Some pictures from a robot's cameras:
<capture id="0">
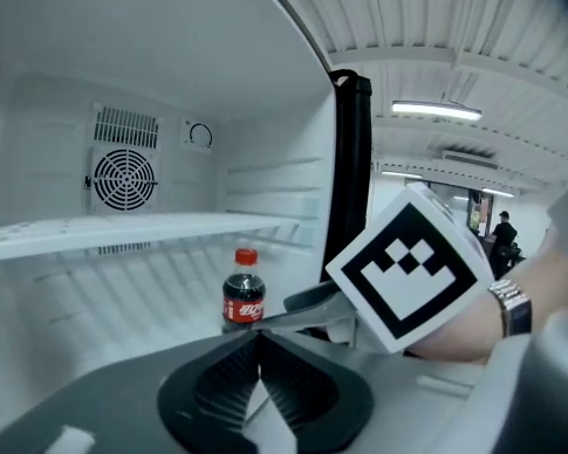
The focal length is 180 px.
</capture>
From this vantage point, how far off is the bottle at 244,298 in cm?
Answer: 20.8 cm
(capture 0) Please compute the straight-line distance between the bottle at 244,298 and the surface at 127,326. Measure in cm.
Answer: 19.5 cm
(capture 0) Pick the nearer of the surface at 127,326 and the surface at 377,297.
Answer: the surface at 377,297
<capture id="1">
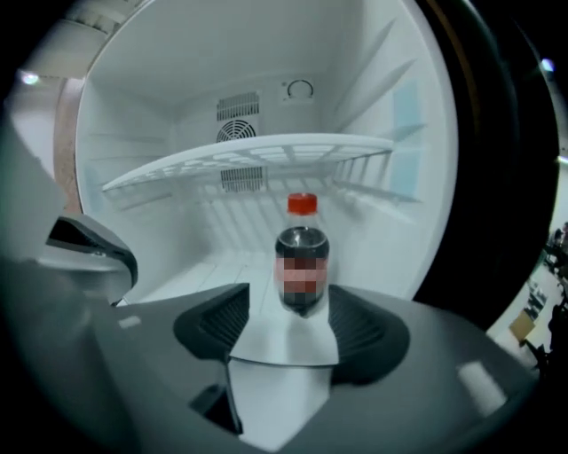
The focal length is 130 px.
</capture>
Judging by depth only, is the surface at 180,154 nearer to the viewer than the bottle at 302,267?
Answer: yep
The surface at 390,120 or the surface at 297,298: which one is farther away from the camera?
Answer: the surface at 297,298
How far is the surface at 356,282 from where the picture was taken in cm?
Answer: 12.5 cm
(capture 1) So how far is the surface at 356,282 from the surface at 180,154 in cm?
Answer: 19.6 cm
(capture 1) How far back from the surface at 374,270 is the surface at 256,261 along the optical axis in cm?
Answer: 19.8 cm
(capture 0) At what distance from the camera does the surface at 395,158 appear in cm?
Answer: 455.6 cm
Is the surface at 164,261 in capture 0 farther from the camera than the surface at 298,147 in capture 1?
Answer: yep
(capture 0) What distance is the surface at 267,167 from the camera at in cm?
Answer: 27.3 cm
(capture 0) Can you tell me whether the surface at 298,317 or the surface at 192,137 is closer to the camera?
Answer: the surface at 298,317
